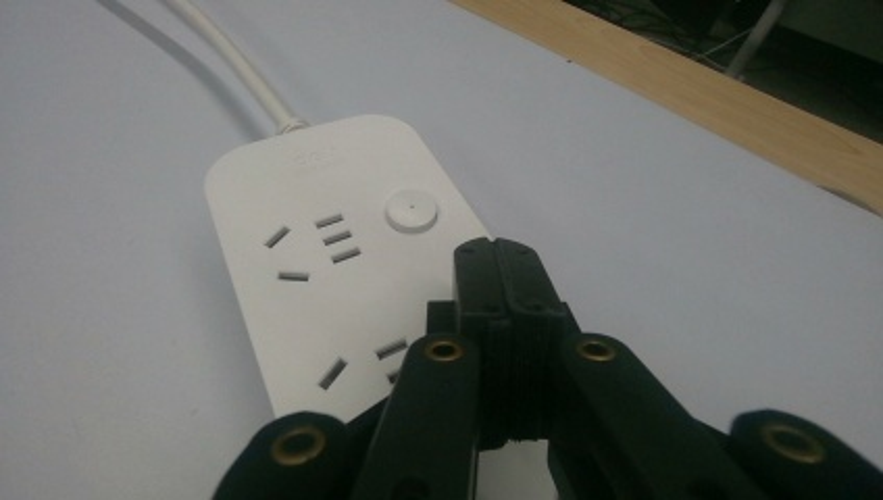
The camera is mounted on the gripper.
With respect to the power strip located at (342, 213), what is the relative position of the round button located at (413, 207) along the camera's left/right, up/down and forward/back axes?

Right: 0.019 m, then up: 0.002 m, then forward: 0.002 m.

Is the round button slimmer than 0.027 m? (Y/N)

Y.

